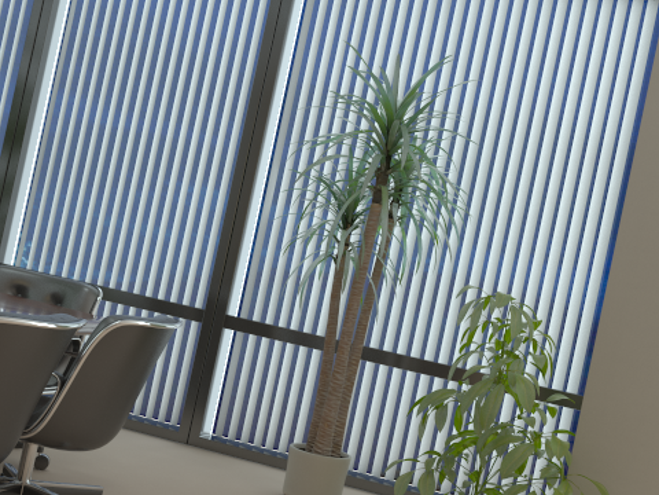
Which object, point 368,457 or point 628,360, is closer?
point 628,360

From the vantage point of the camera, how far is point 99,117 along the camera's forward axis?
747 centimetres

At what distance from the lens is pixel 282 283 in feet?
23.3

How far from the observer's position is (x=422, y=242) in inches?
269

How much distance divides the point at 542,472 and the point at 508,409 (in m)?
1.26

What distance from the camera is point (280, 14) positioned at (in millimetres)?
7059

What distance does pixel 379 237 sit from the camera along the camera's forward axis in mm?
6916

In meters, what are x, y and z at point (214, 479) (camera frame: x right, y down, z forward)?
(-0.58, 1.18, 6.21)

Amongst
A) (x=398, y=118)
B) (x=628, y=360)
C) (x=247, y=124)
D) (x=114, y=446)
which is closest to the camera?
(x=628, y=360)

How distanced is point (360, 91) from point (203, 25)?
1.09 meters

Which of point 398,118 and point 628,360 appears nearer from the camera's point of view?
point 628,360

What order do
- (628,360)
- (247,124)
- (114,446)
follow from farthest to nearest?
(247,124)
(114,446)
(628,360)

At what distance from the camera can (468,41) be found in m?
6.81

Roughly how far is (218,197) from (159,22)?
1153 mm

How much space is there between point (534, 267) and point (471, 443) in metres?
1.25

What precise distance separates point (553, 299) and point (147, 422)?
8.11 ft

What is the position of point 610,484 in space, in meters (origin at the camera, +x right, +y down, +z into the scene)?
(1.29, 1.09, 5.48)

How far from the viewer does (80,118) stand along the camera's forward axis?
24.9ft

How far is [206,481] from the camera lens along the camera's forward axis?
6.10m

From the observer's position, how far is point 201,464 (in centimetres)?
655

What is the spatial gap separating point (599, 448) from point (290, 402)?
2.09m

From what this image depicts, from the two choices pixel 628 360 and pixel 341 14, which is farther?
pixel 341 14

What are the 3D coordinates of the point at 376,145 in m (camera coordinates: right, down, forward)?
(0.23, -0.49, 5.86)
